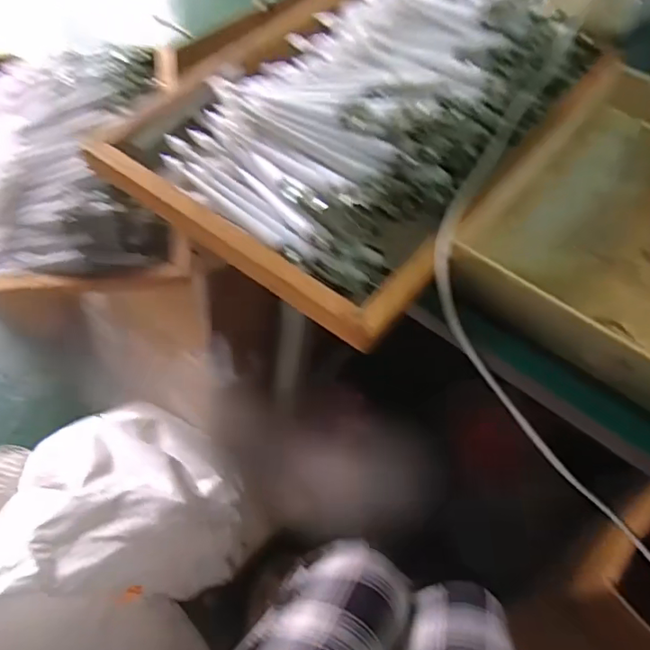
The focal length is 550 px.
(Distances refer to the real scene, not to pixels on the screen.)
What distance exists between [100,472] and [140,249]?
0.387 metres

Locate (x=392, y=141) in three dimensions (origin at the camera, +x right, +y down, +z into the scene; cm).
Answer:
(5.0, -14.1, 45.0)

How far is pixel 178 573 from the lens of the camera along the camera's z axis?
80.8cm

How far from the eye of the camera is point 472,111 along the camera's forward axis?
0.486 meters

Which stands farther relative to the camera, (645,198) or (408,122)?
(645,198)

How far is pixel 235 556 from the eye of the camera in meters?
0.879

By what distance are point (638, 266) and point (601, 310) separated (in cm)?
7.3

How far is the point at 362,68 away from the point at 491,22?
12.4 cm

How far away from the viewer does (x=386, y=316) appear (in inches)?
15.46

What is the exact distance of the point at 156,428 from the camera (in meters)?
0.969

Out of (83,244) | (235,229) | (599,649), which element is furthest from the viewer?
(599,649)

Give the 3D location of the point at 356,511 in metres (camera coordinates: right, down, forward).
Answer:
(0.055, 0.354, 1.022)

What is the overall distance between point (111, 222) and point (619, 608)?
784mm

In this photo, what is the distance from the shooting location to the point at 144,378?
3.423ft

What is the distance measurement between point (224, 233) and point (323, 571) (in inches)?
14.52

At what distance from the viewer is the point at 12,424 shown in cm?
118.8

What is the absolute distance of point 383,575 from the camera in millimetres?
565

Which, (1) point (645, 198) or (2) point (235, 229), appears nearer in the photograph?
(2) point (235, 229)

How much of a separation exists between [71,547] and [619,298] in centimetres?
65.0

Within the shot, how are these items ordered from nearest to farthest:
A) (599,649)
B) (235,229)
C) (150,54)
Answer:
(235,229), (599,649), (150,54)

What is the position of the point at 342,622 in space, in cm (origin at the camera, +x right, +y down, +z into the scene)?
(1.5, 28.5, 50.8)

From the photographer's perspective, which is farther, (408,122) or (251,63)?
(251,63)

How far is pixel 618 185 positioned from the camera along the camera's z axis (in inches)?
21.75
